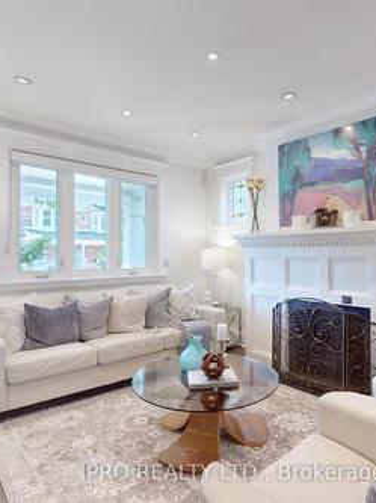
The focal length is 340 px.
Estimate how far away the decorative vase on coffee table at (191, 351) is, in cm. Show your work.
Edge pixels: (200, 335), (186, 372)
Real size ≈ 27.2 cm
Apparent size = √((200 - 186)² + (372 - 335)²) = 40 px
Distance = focal length × real size / apparent size = 340 × 27.2 / 40 = 231.2 cm
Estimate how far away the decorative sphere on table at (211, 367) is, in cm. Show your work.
Edge pixels: (213, 353), (213, 379)
Real size ≈ 16.8 cm
Apparent size = 379 - 353 = 26 px
Distance = focal length × real size / apparent size = 340 × 16.8 / 26 = 219.7 cm
